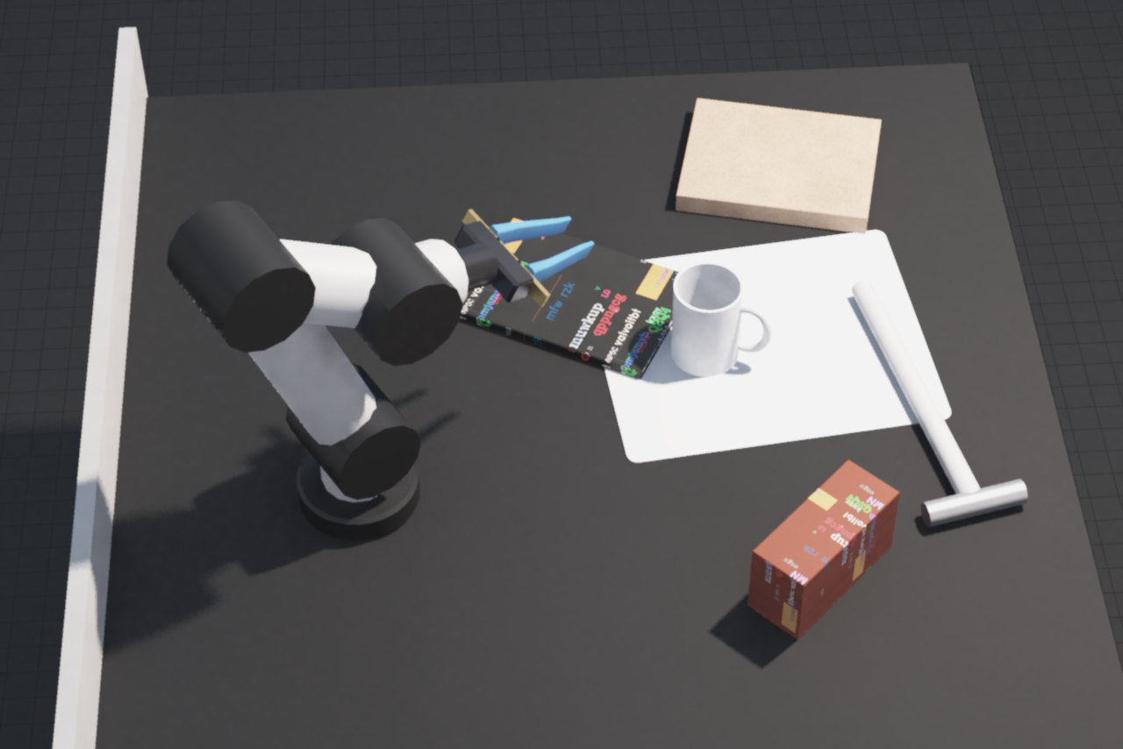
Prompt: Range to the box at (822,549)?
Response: Approximately 8.1 feet.

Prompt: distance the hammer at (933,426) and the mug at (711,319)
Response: Approximately 0.9 feet.

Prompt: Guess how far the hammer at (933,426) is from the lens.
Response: Approximately 8.7 feet.

